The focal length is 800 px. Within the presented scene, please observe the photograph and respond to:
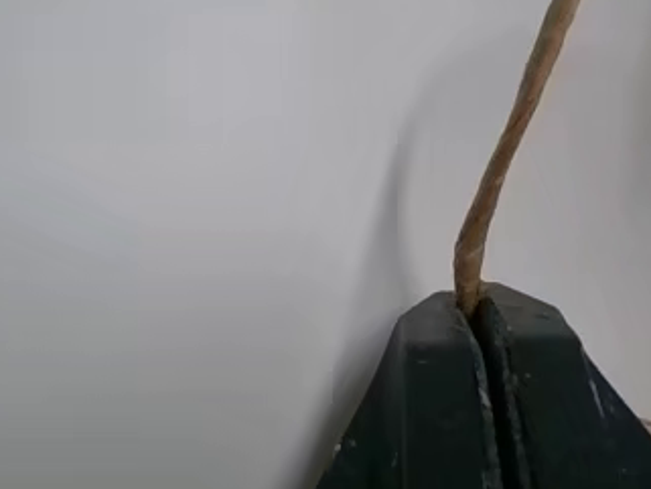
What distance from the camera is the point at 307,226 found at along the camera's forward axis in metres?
0.100

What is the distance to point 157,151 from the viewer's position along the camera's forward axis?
94 mm

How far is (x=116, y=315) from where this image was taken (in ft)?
0.291

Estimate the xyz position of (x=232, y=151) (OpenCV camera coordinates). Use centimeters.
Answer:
(-1.1, -1.1, 9.8)

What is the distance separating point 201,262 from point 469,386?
0.036 meters

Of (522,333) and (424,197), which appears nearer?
(522,333)

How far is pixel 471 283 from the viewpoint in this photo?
99mm

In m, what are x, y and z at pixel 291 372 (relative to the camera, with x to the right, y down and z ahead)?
(-0.004, 0.015, 0.095)

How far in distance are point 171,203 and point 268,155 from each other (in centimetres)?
1.4

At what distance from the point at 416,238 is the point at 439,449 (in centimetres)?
4.4

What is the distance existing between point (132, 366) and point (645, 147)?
0.086 meters

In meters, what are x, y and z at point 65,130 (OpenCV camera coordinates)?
(-0.029, -0.013, 0.090)

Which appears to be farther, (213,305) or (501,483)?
(213,305)

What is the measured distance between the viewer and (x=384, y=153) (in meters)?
0.107

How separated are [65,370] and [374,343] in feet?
0.121

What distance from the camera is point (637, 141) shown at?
124 millimetres

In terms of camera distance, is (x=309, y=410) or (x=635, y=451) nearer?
(x=635, y=451)

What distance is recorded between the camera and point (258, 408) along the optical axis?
92mm

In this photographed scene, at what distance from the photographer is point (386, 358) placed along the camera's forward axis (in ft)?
0.261

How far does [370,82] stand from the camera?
0.358 feet
